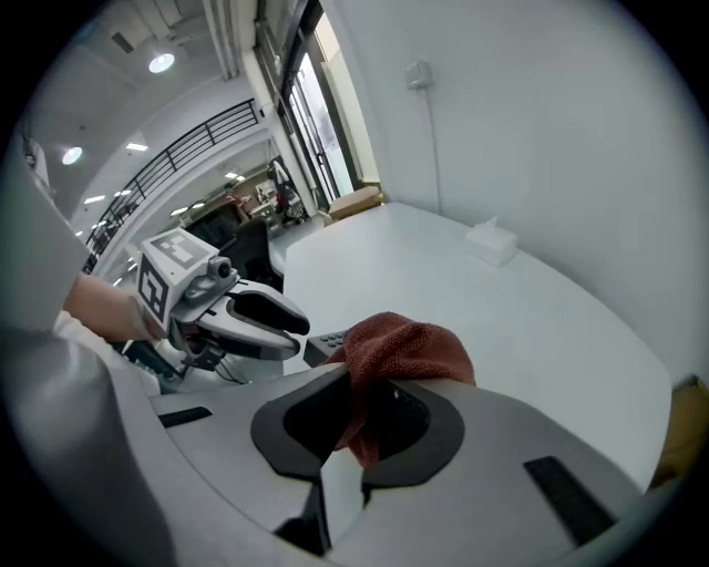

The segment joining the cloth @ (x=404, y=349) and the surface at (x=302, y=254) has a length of 61.6 centimeters.
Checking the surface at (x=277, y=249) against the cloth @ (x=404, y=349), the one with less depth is the cloth @ (x=404, y=349).
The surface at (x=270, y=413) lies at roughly 4.7 centimeters from the camera.
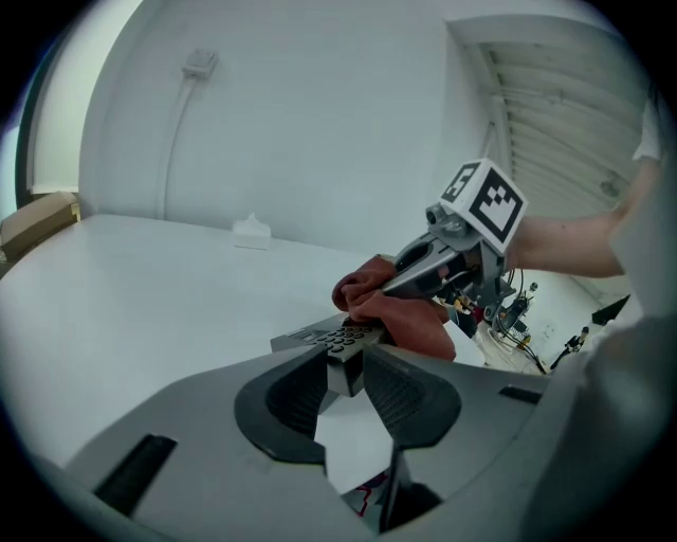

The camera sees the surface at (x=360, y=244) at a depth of 85.8 centimeters.
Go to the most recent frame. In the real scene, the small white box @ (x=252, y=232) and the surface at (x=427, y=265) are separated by 40.1 centimeters, point to point.
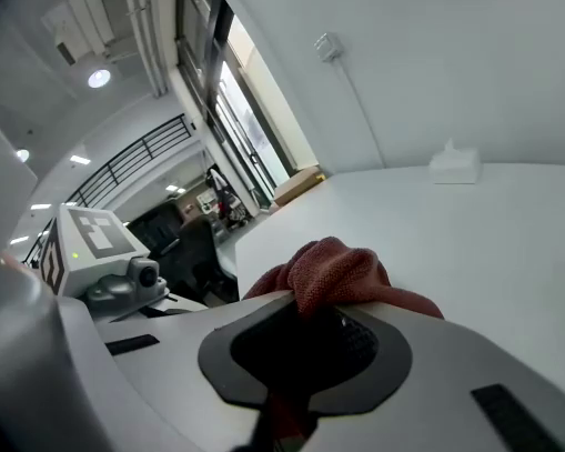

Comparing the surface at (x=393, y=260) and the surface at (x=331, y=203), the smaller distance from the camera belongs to the surface at (x=393, y=260).
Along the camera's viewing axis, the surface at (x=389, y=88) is 34.6 centimeters out.
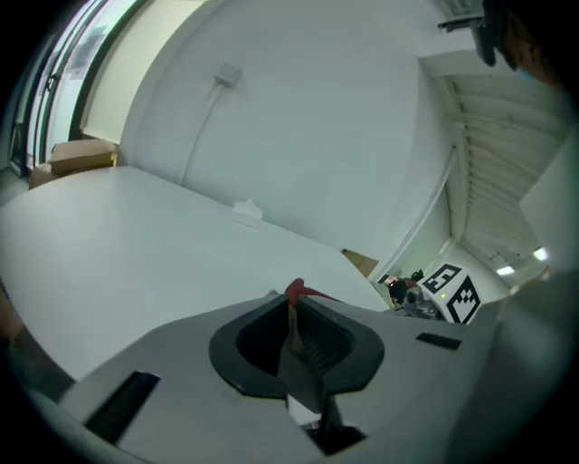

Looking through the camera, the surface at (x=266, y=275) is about 30.6 centimeters away.
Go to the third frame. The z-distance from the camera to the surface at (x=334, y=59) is 40.8 centimeters.
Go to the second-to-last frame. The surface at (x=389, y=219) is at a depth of 29.5 centimeters.
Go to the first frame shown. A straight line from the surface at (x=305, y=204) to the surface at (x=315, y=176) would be 92.4 centimeters long.
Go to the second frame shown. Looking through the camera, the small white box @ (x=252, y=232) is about 37.8 centimeters away.
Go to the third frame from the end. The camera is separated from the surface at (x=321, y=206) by 63.2 centimeters.
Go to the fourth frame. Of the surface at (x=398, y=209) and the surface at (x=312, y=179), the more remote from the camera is the surface at (x=398, y=209).
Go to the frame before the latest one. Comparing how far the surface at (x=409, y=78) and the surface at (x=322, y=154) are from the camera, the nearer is the surface at (x=409, y=78).
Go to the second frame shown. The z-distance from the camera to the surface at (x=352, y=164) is 59.2 centimeters.
